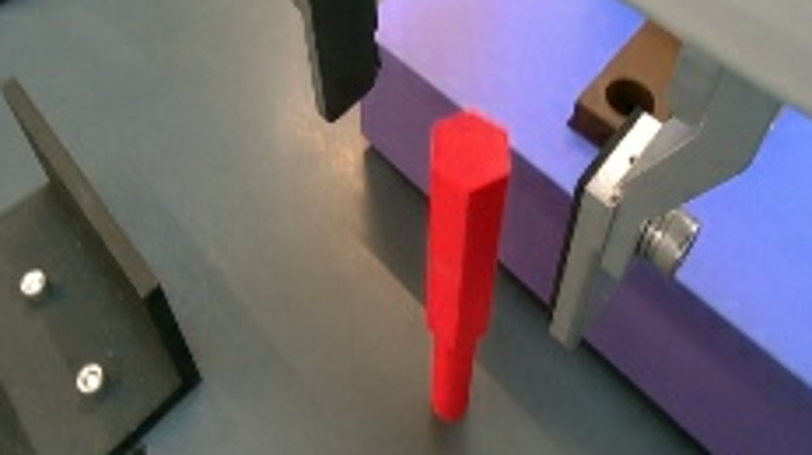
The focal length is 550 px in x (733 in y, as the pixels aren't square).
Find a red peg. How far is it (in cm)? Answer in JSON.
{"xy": [470, 155], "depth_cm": 13.7}
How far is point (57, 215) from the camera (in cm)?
25.1
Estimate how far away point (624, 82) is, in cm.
21.2
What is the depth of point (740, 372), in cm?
17.8
